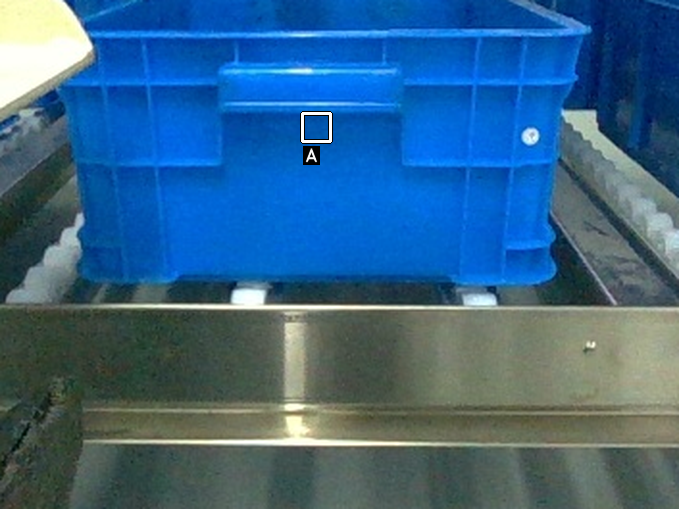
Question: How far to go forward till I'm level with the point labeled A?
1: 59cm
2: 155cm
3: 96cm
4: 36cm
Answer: 4

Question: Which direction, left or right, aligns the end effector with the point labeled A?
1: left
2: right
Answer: 1

